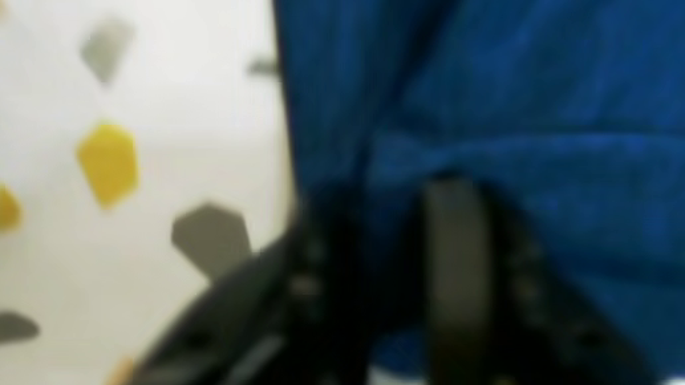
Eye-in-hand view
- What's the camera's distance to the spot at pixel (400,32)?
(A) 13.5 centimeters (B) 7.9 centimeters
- A
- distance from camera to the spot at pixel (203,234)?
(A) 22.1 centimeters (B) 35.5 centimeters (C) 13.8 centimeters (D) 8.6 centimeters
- C
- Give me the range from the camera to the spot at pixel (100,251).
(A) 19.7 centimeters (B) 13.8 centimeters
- B
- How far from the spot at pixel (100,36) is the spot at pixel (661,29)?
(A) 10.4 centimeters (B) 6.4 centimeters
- A
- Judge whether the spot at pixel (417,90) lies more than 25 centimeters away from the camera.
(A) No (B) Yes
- A
